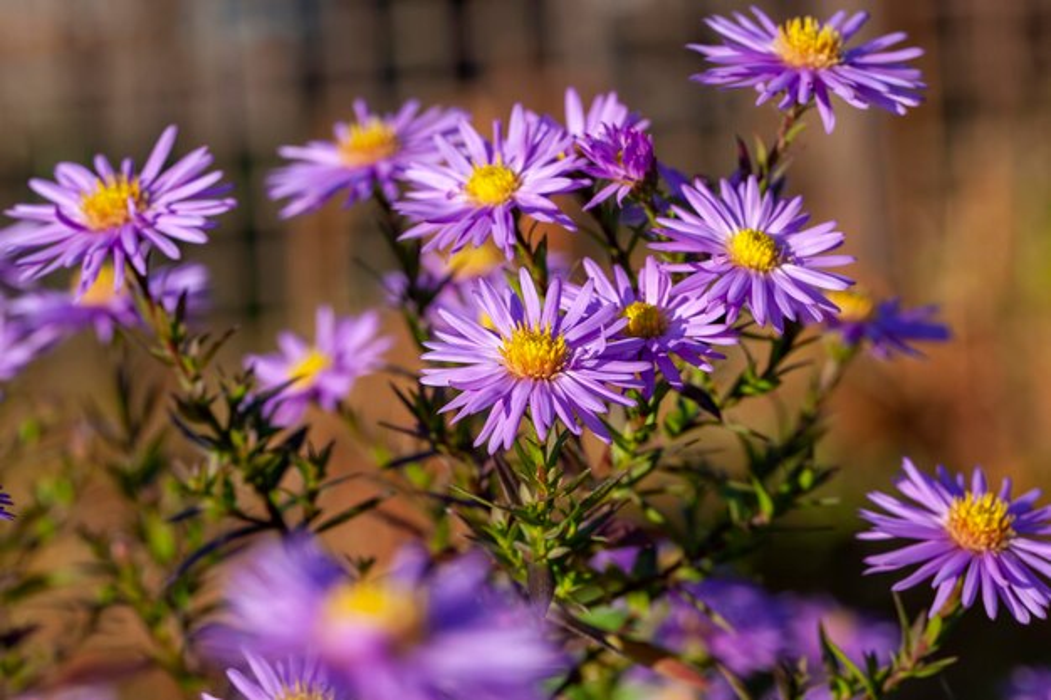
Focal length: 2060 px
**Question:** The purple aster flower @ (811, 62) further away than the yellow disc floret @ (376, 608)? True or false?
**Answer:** True

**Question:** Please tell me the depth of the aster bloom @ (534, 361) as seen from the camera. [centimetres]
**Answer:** Somewhere near 28.5 cm.

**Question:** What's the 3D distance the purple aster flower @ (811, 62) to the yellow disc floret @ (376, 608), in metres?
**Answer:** approx 0.141 m

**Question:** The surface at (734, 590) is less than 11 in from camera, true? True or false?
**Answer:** False

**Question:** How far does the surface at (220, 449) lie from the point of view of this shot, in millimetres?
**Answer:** About 313 mm.

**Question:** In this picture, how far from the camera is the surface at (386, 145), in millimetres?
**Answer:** Approximately 353 mm.

